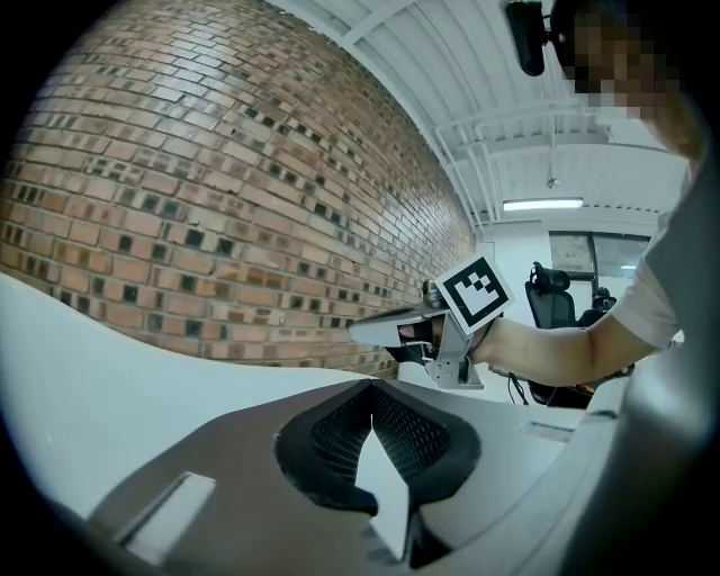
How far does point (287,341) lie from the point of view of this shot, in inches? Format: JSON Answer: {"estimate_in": 21.0}
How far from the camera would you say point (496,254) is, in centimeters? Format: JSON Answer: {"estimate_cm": 259.3}
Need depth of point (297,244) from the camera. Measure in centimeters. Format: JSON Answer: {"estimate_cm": 54.1}
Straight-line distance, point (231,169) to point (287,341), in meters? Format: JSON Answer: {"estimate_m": 0.571}
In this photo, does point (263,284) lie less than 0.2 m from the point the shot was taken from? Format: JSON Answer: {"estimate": false}
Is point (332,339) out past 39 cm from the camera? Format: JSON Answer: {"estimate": true}
